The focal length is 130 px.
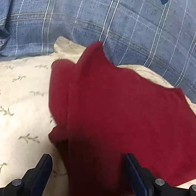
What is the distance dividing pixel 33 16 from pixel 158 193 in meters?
0.386

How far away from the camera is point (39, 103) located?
181 millimetres

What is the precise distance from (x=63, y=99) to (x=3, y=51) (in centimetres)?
26.1

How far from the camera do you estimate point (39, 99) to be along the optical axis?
0.186m

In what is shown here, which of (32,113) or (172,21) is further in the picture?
(172,21)

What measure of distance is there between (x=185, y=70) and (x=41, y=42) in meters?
0.476

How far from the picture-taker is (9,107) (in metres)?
0.157

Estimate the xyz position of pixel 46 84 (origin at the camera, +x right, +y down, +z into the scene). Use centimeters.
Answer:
(-8.7, -2.5, 21.4)

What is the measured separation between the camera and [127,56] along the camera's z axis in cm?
36.2

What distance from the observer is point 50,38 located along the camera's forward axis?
300 millimetres

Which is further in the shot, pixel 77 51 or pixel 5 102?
pixel 77 51

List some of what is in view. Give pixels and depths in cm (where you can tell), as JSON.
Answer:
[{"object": "blue plaid quilt", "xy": [86, 16], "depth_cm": 29.3}, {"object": "folded red garment", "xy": [120, 120]}]

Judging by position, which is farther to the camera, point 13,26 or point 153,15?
point 153,15

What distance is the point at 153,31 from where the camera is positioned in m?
0.343

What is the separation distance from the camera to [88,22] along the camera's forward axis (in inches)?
11.81

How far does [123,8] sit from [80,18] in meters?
0.122

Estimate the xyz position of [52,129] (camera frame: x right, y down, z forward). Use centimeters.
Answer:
(-5.4, 3.7, 15.2)

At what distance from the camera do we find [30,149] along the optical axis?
13.0 centimetres
